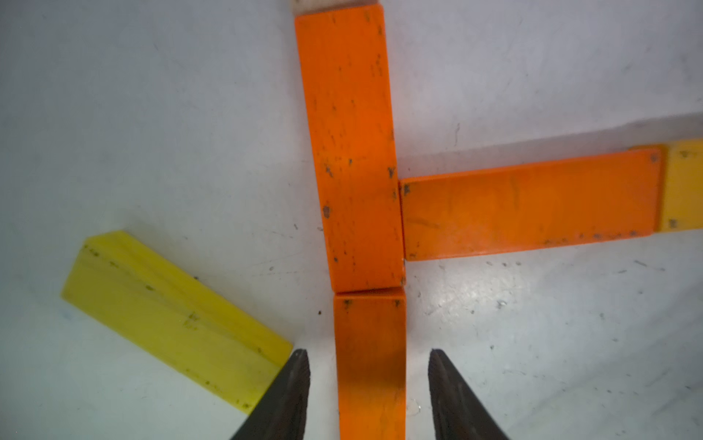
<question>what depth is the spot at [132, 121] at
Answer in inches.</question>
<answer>3.6 inches.</answer>
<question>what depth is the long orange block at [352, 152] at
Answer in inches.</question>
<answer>3.2 inches.</answer>
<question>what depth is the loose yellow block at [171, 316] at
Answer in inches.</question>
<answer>3.7 inches.</answer>
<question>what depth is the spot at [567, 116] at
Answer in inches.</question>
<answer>3.4 inches.</answer>
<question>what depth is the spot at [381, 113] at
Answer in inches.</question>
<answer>3.1 inches.</answer>
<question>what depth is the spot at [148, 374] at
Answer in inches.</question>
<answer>4.5 inches.</answer>
